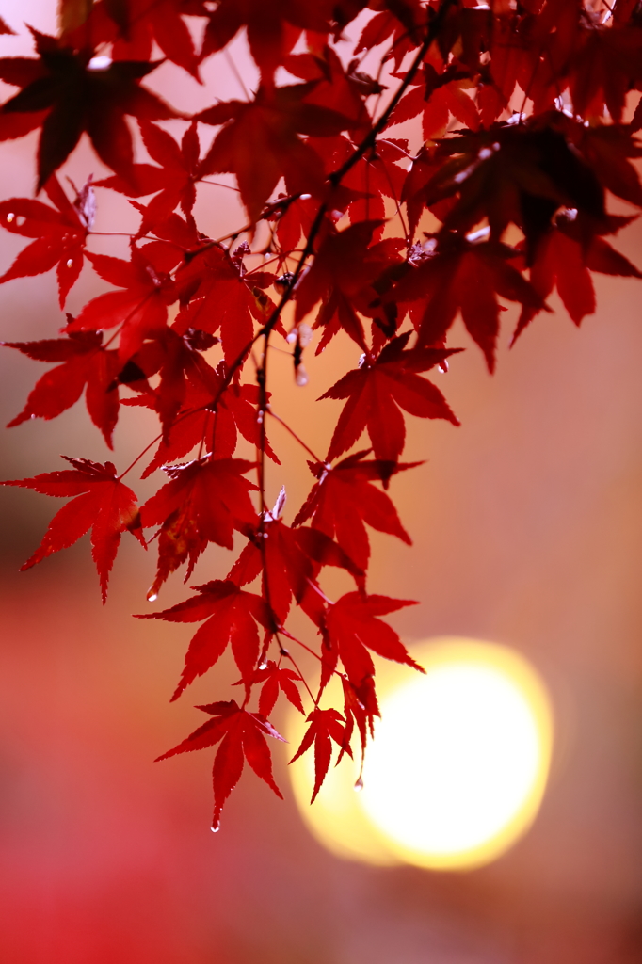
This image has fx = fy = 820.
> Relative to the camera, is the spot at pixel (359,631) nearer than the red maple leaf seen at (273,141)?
Nope
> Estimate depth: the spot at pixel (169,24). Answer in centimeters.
Around 29.5 centimetres
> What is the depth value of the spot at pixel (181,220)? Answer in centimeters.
Around 35.4 centimetres
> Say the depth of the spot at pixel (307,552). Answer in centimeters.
Around 32.3 centimetres
